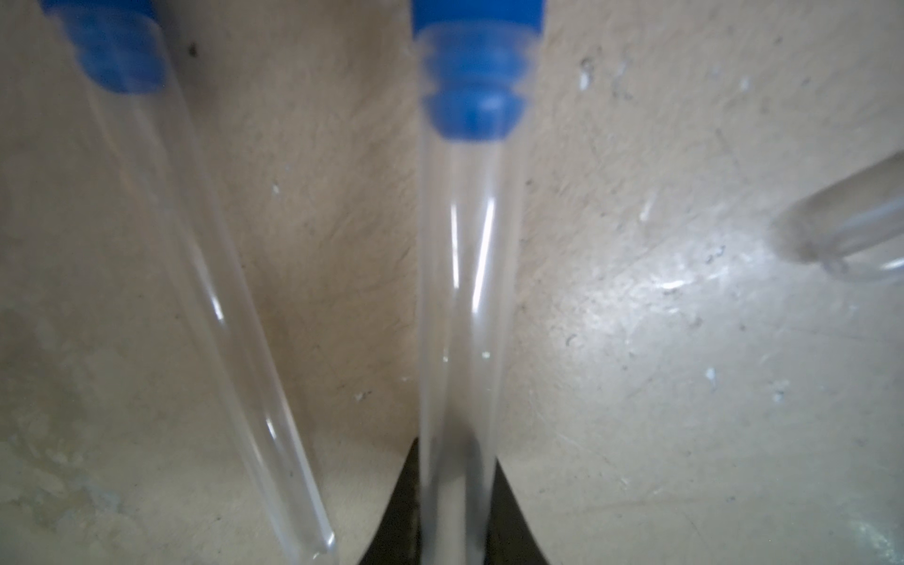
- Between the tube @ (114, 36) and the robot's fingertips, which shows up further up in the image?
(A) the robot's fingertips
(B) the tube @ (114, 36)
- B
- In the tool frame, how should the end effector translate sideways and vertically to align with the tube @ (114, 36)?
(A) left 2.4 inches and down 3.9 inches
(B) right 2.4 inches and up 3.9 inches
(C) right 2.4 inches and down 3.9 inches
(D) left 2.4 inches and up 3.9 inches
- D
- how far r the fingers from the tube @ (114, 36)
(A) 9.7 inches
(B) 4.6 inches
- B
